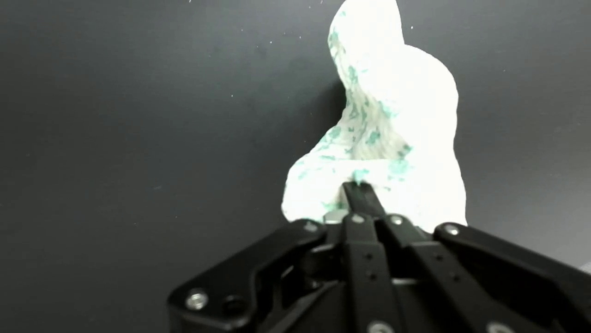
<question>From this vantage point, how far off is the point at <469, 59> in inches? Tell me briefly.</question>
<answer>In camera coordinates, the point at <469, 59> has a depth of 13.3 inches.</answer>
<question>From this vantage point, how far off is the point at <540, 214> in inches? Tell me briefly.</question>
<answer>In camera coordinates, the point at <540, 214> has a depth of 15.0 inches.</answer>
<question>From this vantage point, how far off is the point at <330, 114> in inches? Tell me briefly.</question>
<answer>In camera coordinates, the point at <330, 114> has a depth of 13.8 inches.</answer>
